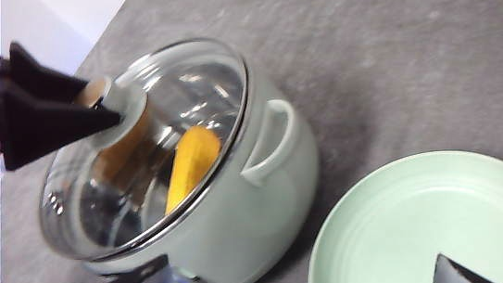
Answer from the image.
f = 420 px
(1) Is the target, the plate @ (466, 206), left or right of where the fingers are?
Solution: Right
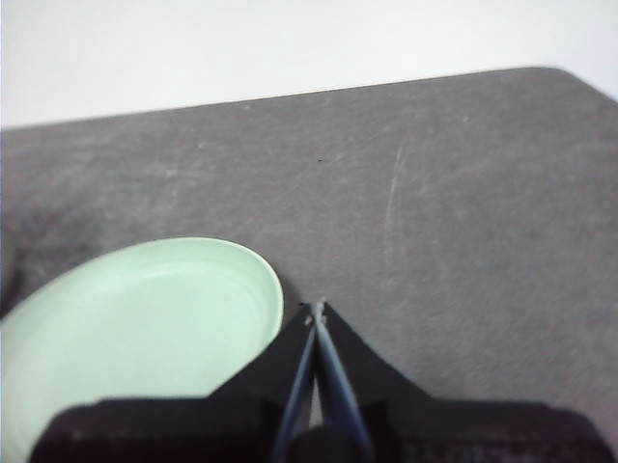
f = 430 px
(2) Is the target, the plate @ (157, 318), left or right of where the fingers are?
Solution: Left
